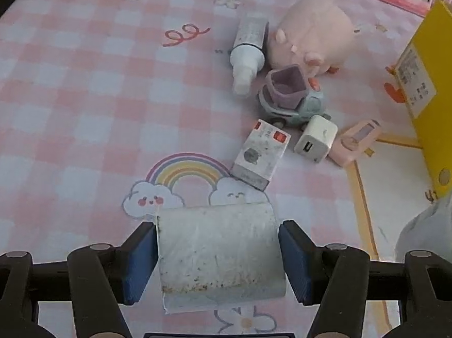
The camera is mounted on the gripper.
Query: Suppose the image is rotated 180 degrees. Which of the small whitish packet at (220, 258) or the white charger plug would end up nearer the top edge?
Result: the small whitish packet
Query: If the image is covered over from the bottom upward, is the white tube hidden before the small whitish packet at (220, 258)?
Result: no
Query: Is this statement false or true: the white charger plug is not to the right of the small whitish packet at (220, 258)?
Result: false
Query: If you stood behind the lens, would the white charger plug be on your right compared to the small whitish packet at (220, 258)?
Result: yes
